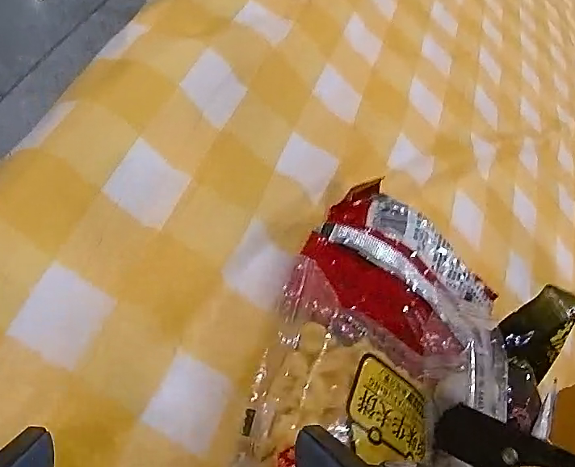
Which of these two is further from the camera: the spot at x=132, y=30, the yellow checked tablecloth @ x=374, y=23?
The yellow checked tablecloth @ x=374, y=23.
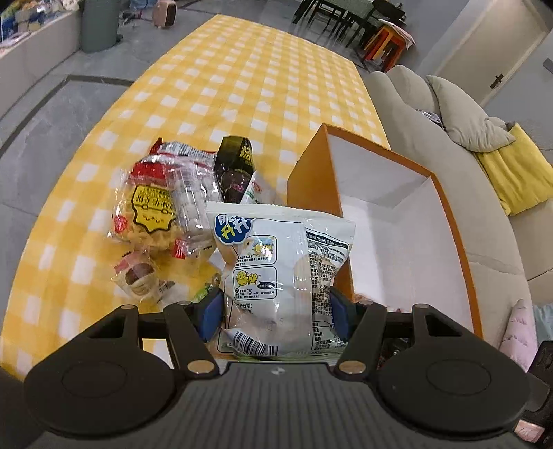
Which of these two is further from the camera: the yellow puffed-snack bag @ x=144, y=214, the orange box @ x=310, y=172?
The orange box.
